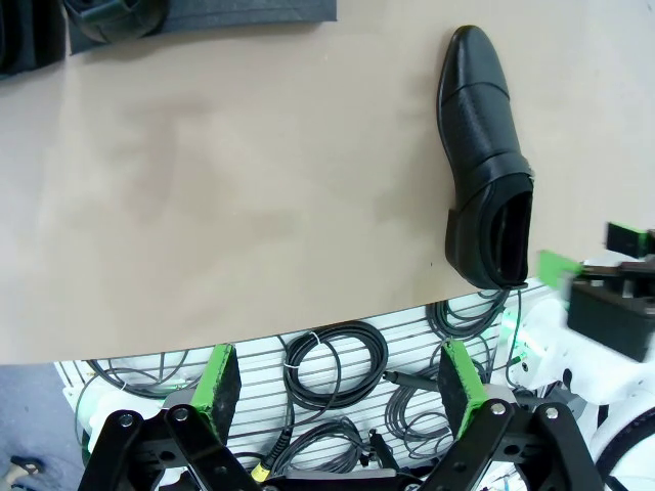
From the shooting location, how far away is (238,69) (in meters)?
0.298

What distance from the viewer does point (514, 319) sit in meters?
0.666

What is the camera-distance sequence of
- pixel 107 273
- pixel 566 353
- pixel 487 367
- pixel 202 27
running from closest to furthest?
pixel 202 27, pixel 107 273, pixel 566 353, pixel 487 367

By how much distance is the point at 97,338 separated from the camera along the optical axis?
1.135 ft

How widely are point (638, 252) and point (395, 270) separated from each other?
254 mm

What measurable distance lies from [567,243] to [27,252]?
27.14 inches

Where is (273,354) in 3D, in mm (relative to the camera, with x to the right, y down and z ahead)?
(-84, 167, 567)

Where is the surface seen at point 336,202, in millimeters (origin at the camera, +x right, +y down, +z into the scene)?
(9, -46, 361)

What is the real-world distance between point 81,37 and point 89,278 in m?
0.234

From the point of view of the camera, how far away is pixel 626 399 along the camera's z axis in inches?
16.92

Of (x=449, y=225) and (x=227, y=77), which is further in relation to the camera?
(x=449, y=225)

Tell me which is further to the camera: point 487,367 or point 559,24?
point 487,367

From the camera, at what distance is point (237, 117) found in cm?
31.2

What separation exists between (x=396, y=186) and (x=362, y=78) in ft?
0.378

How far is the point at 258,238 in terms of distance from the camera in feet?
1.166

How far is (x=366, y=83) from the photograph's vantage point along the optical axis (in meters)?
0.329

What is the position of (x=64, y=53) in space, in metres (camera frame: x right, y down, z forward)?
(-0.246, -0.184, 0.248)

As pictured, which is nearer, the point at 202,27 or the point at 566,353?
the point at 202,27

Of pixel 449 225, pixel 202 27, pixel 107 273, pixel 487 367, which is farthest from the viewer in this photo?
pixel 487 367

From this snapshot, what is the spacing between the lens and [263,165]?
333 mm

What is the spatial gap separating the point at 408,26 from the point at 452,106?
0.095 m

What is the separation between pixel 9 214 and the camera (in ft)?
0.915

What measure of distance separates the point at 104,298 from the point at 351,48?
1.151 ft
